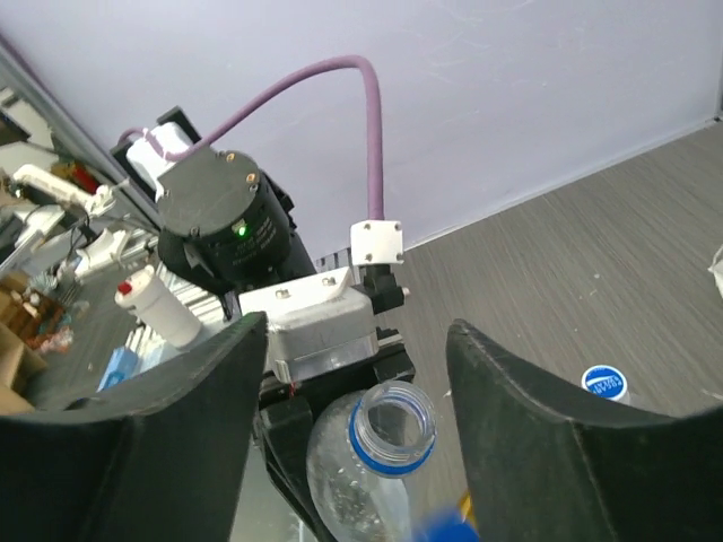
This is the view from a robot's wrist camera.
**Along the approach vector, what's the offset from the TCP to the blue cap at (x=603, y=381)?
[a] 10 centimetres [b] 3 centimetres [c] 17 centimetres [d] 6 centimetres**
[d] 6 centimetres

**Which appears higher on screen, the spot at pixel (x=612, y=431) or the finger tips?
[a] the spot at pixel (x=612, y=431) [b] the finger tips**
[b] the finger tips

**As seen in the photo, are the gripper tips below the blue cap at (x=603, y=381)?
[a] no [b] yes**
[a] no

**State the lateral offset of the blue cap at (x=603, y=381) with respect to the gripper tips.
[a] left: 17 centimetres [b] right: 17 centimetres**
[b] right: 17 centimetres

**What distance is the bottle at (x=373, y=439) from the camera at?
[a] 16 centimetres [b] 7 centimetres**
[a] 16 centimetres

